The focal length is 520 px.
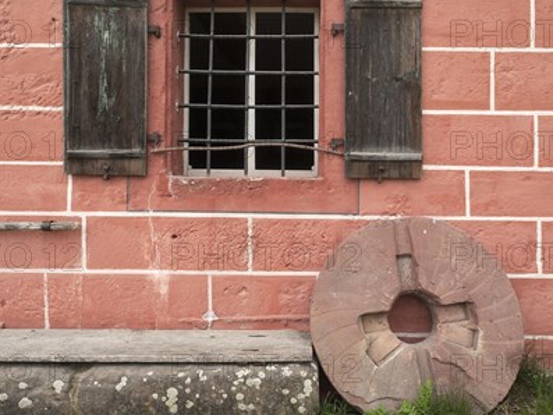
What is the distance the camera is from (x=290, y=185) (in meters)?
3.00

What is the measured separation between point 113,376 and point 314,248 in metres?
1.23

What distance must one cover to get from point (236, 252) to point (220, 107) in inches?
33.8

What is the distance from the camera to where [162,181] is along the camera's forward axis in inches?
120

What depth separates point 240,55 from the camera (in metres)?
3.29

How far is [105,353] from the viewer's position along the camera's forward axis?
2647mm

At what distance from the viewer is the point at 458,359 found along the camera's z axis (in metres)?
2.69

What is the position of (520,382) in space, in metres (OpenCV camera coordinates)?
(1.38, 0.99, 2.89)

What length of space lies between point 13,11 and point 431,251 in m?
2.76

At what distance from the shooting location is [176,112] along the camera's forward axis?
314 centimetres

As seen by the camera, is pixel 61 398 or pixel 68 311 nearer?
pixel 61 398

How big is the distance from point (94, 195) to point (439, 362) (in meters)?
2.15

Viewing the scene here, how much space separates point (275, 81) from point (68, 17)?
4.09 feet

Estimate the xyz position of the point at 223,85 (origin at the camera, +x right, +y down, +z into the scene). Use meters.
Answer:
(-0.34, -0.78, 3.30)

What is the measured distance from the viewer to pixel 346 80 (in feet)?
9.63

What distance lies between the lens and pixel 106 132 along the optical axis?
3029 mm

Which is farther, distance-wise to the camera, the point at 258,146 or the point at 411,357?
the point at 258,146

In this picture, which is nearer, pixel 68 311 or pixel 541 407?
pixel 541 407

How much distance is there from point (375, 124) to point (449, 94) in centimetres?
47

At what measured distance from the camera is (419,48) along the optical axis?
2.91 metres

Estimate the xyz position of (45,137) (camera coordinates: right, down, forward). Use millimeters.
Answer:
(-1346, -414, 3086)
